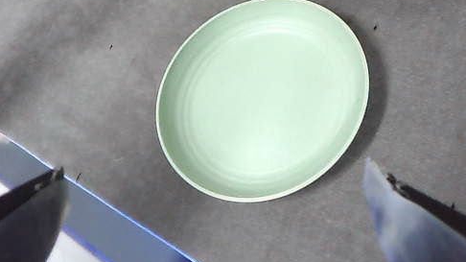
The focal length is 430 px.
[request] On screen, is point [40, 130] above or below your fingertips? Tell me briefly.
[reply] In the photo, point [40, 130] is above the fingertips.
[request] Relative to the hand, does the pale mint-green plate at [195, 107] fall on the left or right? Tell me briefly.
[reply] left
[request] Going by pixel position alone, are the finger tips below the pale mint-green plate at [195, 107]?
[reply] Yes.
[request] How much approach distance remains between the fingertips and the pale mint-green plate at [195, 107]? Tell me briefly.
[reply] About 11.0in along the axis.
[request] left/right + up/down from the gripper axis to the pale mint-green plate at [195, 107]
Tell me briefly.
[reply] Move the gripper 1.0in to the left and 3.7in down.
